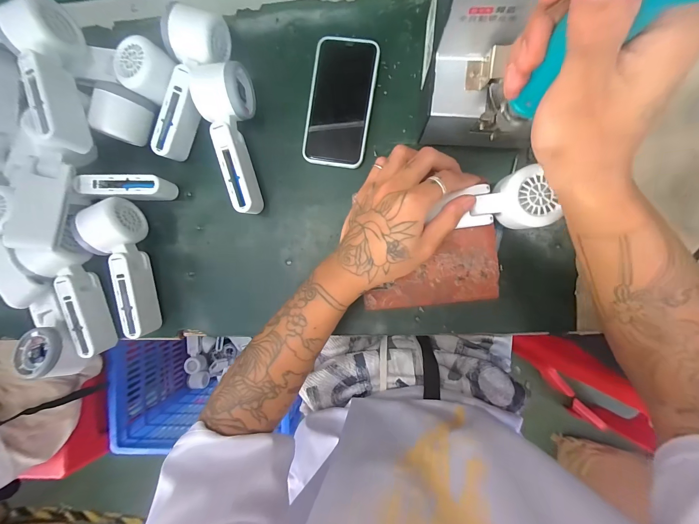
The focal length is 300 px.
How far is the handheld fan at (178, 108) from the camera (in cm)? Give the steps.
Edge pixels: (195, 7), (182, 161)
True size across the view ≈ 17.9 cm
Size in the image = √((195 - 182)² + (161 - 7)²) = 155 px
Depth = focal length × true size / size in the image = 300 × 17.9 / 155 = 34.6 cm
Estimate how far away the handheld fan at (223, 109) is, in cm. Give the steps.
Edge pixels: (203, 64), (259, 213)
True size across the view ≈ 18.3 cm
Size in the image = √((259 - 203)² + (213 - 64)²) = 159 px
Depth = focal length × true size / size in the image = 300 × 18.3 / 159 = 34.5 cm
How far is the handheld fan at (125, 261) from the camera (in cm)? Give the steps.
Edge pixels: (97, 201), (160, 327)
True size across the view ≈ 17.0 cm
Size in the image = √((160 - 97)² + (327 - 201)²) = 141 px
Depth = focal length × true size / size in the image = 300 × 17.0 / 141 = 36.2 cm
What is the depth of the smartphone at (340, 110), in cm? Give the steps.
Edge pixels: (352, 38), (333, 166)
True size across the view ≈ 15.3 cm
Size in the image = √((352 - 333)² + (166 - 38)²) = 129 px
Depth = focal length × true size / size in the image = 300 × 15.3 / 129 = 35.6 cm
